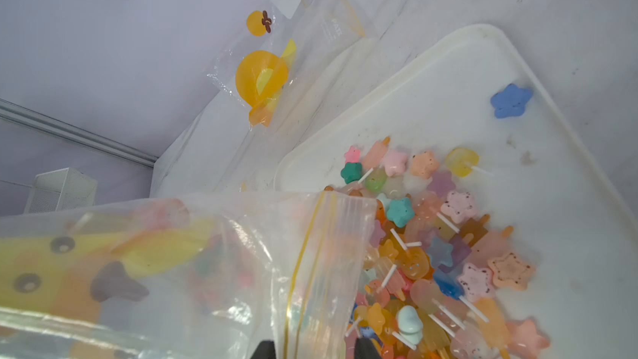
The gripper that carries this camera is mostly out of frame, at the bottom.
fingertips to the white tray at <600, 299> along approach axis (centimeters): 4
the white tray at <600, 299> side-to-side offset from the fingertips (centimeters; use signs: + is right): +16
